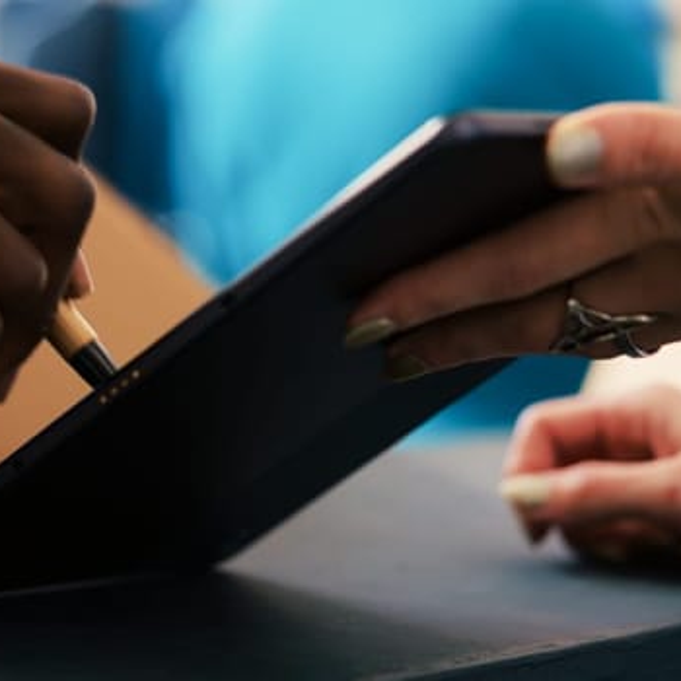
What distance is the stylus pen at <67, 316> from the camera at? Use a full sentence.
The range from the camera to the stylus pen at <67, 316> is 0.705 metres.

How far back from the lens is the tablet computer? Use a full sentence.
The tablet computer sits 0.672 metres from the camera.

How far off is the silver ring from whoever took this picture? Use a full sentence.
From the lens, the silver ring is about 0.704 metres away.

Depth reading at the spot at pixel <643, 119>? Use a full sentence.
The spot at pixel <643, 119> lies at roughly 0.644 metres from the camera.

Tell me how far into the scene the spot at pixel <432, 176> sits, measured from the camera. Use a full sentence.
The image puts the spot at pixel <432, 176> at a depth of 0.618 metres.

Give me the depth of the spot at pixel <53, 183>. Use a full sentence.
The camera sees the spot at pixel <53, 183> at a depth of 0.660 metres.

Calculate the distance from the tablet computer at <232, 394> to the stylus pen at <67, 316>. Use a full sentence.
The tablet computer at <232, 394> and the stylus pen at <67, 316> are 0.060 metres apart.

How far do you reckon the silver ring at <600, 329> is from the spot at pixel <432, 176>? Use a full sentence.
The distance separating the silver ring at <600, 329> and the spot at pixel <432, 176> is roughly 0.109 metres.

